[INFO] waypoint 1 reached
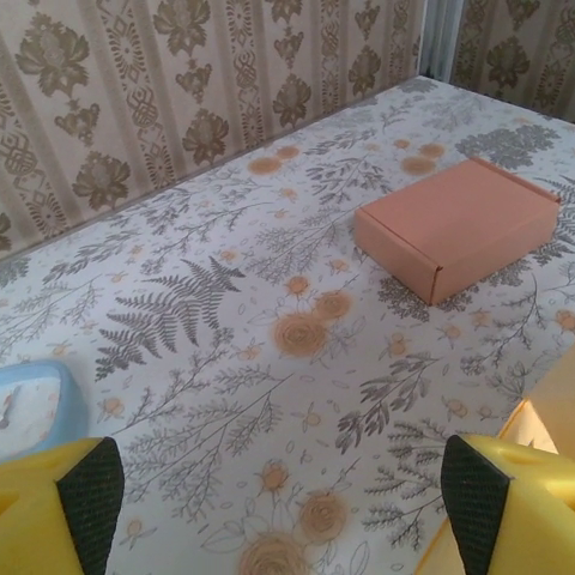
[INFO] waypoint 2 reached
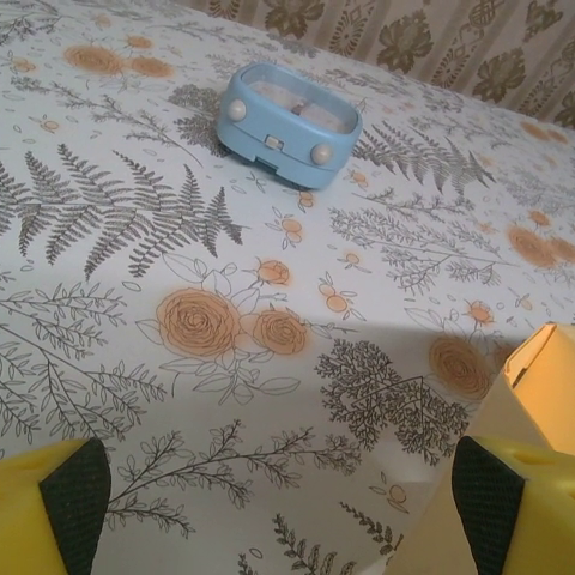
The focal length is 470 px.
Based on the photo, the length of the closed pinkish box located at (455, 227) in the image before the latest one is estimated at sixteen centimetres.
